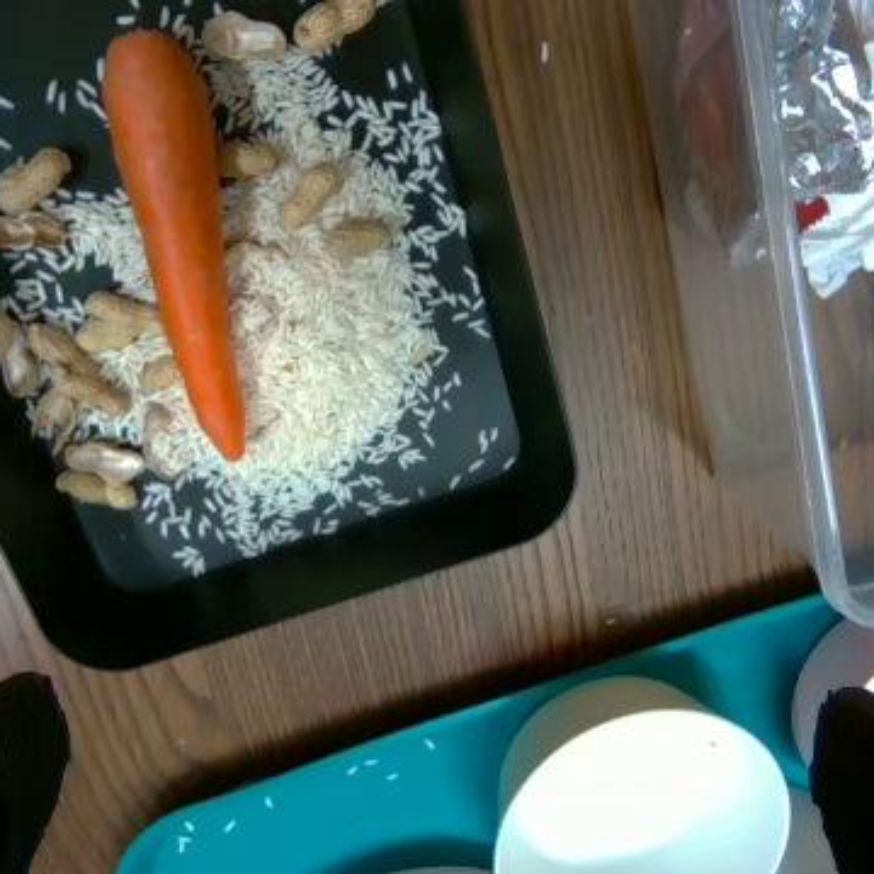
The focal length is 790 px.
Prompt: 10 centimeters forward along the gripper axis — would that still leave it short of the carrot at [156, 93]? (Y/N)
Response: Y

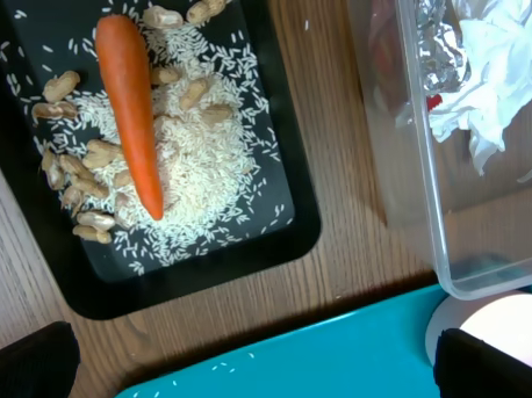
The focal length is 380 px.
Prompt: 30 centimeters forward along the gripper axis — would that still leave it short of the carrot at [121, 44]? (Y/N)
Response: N

